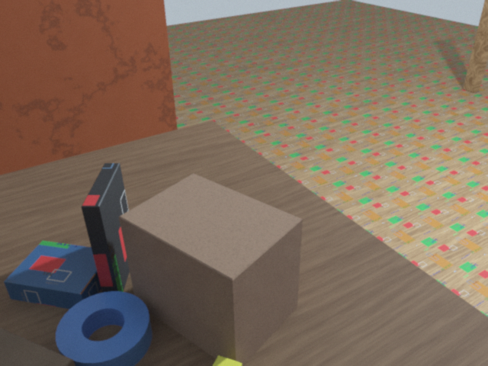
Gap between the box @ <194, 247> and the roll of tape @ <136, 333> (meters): 0.005
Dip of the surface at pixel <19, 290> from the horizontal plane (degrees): 90
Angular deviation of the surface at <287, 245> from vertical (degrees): 0
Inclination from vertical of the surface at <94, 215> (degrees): 0
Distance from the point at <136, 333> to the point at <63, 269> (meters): 0.103
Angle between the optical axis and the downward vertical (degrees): 58
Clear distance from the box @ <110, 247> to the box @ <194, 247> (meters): 0.014
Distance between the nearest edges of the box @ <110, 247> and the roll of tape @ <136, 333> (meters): 0.006
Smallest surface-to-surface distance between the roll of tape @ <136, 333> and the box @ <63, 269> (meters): 0.004
